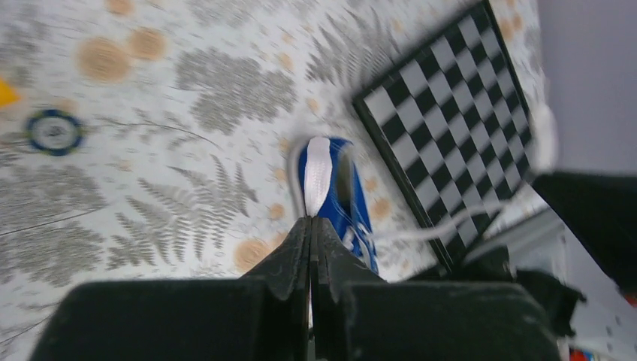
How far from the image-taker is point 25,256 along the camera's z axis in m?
0.27

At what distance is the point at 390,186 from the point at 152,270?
0.31 metres

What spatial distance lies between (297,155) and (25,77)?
0.25m

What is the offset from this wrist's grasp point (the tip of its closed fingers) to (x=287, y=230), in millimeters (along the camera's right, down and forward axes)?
(-37, 36, 234)

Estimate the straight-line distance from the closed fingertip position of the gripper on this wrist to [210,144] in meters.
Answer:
0.23

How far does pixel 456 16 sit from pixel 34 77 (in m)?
0.52

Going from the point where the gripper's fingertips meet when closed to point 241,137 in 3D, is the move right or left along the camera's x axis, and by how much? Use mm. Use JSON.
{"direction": "left", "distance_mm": 83}

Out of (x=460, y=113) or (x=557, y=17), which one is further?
(x=557, y=17)

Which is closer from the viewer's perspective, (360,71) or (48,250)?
(48,250)

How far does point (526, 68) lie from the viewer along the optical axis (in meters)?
0.60

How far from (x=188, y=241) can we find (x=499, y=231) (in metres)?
0.53

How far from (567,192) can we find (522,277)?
288mm

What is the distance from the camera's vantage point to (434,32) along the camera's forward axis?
1.496ft

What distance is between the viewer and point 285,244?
10.5 centimetres

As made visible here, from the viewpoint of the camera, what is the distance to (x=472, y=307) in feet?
0.10

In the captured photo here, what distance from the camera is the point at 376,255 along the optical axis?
44.7 centimetres

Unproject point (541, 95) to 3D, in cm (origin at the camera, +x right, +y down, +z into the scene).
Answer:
(43.7, -17.3, 63.0)

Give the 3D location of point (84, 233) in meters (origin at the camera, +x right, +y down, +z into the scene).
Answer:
(-0.212, 0.045, 0.288)

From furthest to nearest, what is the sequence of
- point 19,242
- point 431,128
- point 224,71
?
point 431,128 → point 224,71 → point 19,242

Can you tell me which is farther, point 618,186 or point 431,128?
point 431,128

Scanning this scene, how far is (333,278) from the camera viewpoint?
7.8 centimetres

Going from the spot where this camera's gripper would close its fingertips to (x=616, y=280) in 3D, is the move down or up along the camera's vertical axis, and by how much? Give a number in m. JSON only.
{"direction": "down", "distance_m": 0.043}

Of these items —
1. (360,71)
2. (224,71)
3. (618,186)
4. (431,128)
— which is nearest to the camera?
(618,186)

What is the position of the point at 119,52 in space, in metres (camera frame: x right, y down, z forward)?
(-0.185, -0.121, 0.295)

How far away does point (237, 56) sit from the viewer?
34.6cm

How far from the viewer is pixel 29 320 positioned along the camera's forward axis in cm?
27.2

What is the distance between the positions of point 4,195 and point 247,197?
0.664 feet
